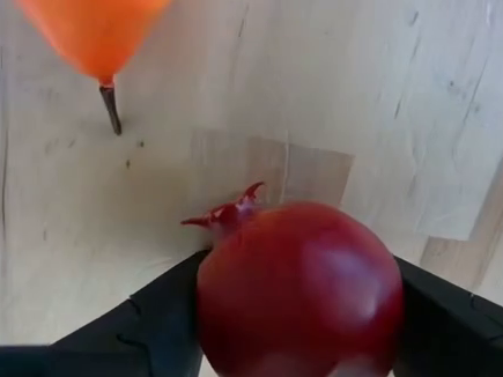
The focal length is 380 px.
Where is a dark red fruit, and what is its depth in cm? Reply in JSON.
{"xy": [297, 307], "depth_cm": 7.3}
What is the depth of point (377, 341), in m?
0.076
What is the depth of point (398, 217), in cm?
10.9
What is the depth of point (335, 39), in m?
0.091
